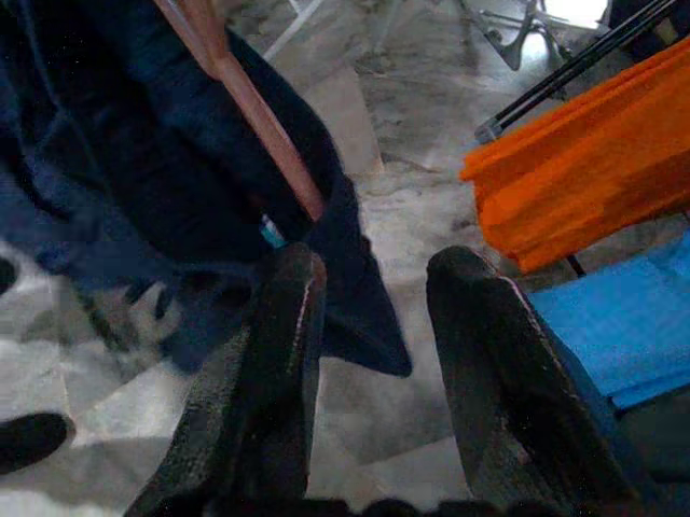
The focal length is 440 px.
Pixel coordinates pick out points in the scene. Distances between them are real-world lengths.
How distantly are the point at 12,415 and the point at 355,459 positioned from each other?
21.35 inches

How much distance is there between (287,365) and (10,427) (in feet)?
2.526

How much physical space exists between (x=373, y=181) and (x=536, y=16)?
773 millimetres

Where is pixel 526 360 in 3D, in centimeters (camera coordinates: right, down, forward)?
(2.6, 1.5, 6.2)

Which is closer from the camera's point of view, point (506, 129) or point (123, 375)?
point (123, 375)

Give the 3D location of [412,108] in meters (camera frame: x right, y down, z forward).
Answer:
(0.181, -0.390, 1.175)

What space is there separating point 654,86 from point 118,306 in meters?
0.824

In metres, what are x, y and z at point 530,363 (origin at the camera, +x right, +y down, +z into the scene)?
(0.026, 0.016, 0.062)

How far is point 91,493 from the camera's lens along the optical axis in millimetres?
633

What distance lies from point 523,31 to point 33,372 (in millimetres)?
1433

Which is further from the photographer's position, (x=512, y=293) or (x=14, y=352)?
(x=14, y=352)

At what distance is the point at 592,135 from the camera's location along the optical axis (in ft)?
1.849

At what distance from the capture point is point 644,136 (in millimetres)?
552

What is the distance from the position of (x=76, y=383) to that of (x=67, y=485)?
141 millimetres

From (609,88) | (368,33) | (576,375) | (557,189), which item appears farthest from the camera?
(368,33)

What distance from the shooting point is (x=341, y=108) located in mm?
1071

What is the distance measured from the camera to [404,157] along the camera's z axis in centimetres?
109.5

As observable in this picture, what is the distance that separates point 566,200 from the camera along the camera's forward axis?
67.8 cm

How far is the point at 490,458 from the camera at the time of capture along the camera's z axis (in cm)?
6.8

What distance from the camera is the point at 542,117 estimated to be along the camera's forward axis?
558mm

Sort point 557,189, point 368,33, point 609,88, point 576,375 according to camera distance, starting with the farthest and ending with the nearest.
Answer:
1. point 368,33
2. point 557,189
3. point 609,88
4. point 576,375

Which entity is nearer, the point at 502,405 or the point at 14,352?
the point at 502,405

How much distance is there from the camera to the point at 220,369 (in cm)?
6.2
